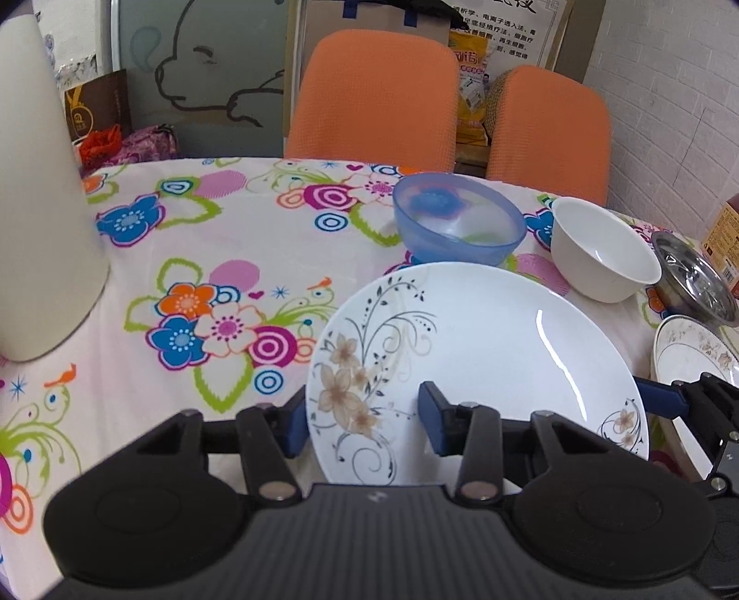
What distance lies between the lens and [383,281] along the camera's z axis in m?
0.18

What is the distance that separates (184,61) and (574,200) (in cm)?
143.0

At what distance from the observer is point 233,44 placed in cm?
91.3

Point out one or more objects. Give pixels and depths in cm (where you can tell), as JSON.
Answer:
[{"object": "translucent blue bowl", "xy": [457, 221], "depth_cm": 29.1}, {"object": "orange carton", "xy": [725, 240]}, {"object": "white bowl", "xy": [605, 249], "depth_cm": 28.8}]

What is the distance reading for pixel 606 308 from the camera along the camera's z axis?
0.26 meters

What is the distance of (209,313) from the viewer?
198 mm

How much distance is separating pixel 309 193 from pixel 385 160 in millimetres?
494

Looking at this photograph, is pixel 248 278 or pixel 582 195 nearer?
pixel 248 278

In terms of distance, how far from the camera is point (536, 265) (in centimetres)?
27.8

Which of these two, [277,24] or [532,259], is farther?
[277,24]

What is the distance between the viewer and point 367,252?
0.26 m

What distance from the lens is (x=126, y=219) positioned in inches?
9.93

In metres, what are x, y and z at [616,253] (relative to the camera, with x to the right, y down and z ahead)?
(0.232, -0.053, 0.280)

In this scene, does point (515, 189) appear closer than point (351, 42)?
Yes

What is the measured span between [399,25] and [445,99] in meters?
0.39

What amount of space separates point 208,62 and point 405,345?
1.40 metres

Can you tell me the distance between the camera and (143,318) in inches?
7.28

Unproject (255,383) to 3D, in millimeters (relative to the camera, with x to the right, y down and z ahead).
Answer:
(-67, 41, 172)
